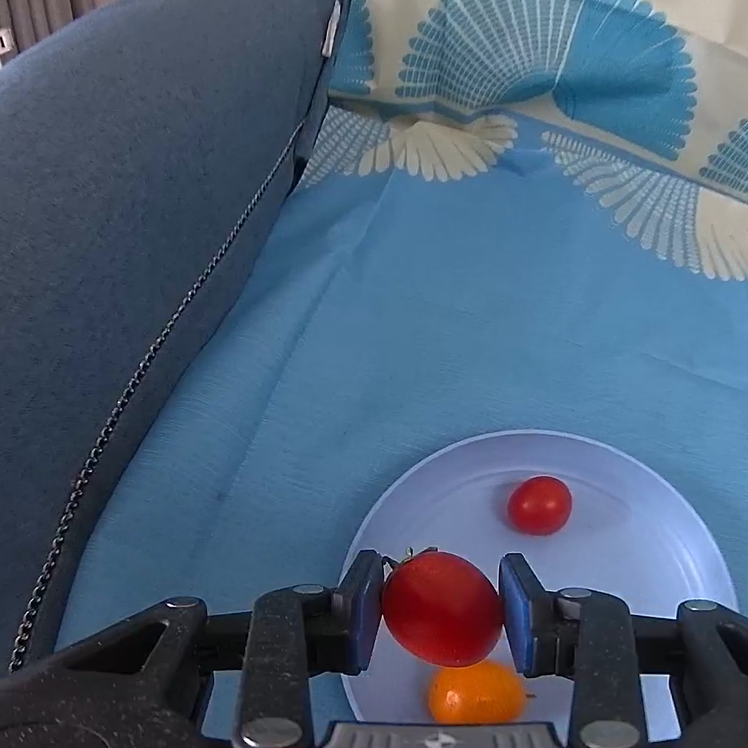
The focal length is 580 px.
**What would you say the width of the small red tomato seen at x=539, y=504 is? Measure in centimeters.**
3.1

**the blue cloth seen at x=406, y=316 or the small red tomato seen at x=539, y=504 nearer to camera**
small red tomato

